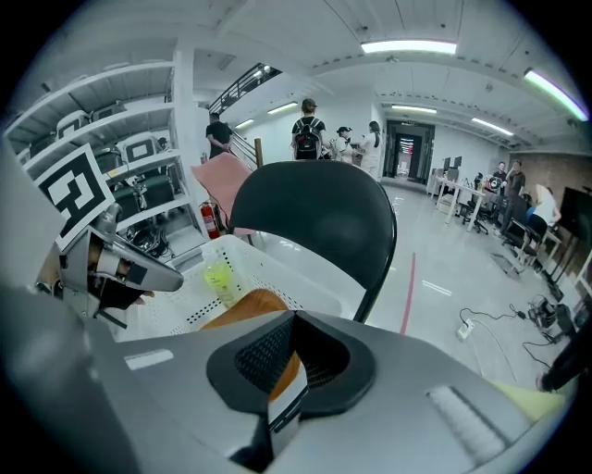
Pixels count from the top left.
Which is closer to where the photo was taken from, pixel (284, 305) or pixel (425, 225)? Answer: pixel (284, 305)
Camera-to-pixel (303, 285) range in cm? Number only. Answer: 22.2
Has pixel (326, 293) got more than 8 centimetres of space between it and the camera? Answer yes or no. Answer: Yes.
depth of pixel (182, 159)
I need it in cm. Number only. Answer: 86.6
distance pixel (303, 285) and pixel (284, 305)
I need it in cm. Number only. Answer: 10.5
